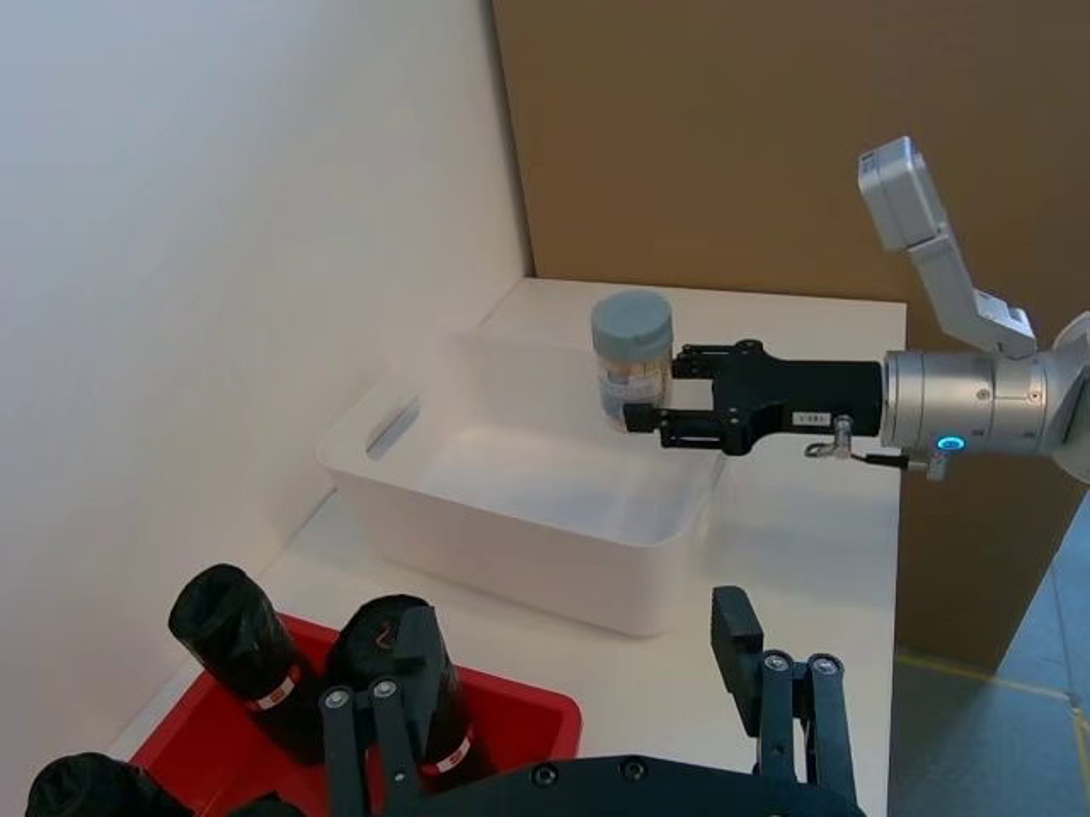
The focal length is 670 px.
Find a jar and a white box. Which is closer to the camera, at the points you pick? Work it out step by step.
Jar: at (631, 322), depth ≈ 40.7 cm
White box: at (482, 467), depth ≈ 64.7 cm
Depths: 40.7 < 64.7
Closer to the camera: jar
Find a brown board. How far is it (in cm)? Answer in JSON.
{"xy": [690, 131], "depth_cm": 76.8}
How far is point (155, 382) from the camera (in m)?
0.47
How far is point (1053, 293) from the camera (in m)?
0.72
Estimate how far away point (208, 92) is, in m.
0.48
